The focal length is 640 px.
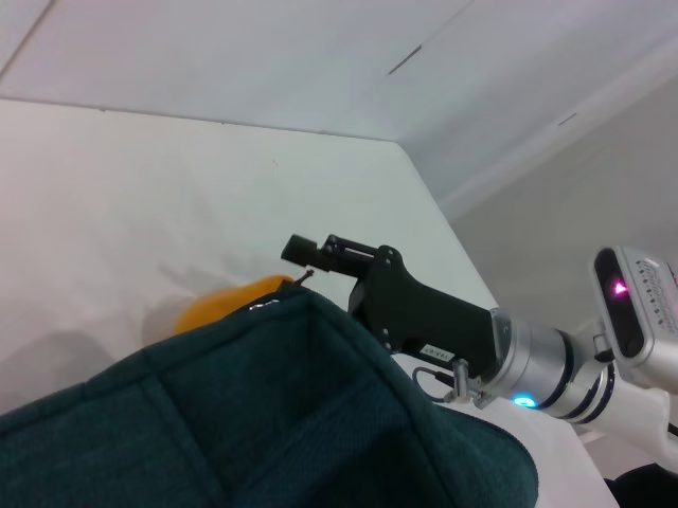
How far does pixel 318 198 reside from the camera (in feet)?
2.183

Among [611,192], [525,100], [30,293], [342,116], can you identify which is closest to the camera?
[30,293]

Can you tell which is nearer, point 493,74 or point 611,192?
point 493,74

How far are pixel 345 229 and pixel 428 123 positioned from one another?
0.283m

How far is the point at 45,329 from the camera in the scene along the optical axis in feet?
1.185

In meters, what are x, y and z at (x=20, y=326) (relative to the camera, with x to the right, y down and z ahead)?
(-0.168, 0.037, 0.352)

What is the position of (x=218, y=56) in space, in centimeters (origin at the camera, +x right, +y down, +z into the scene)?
(-8.6, -15.3, 49.4)

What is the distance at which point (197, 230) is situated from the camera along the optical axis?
1.639ft

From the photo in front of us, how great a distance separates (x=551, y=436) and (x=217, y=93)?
569mm

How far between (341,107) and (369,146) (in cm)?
13.6

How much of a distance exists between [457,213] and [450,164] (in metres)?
0.402

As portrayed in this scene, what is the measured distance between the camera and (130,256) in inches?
17.12

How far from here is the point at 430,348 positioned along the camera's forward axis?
402 mm

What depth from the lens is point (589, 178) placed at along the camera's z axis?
1.420 metres

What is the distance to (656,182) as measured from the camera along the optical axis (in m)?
1.367

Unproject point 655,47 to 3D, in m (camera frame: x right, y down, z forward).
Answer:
(0.522, -0.340, 1.053)

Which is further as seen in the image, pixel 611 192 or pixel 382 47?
pixel 611 192

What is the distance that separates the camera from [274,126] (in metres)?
0.662

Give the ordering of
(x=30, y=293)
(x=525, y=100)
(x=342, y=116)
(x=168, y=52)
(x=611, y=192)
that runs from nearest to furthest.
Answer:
1. (x=30, y=293)
2. (x=168, y=52)
3. (x=342, y=116)
4. (x=525, y=100)
5. (x=611, y=192)

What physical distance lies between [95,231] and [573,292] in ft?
4.184

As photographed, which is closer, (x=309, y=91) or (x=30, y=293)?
(x=30, y=293)

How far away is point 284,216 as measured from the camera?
0.600 metres

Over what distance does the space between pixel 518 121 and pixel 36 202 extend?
86.4 centimetres
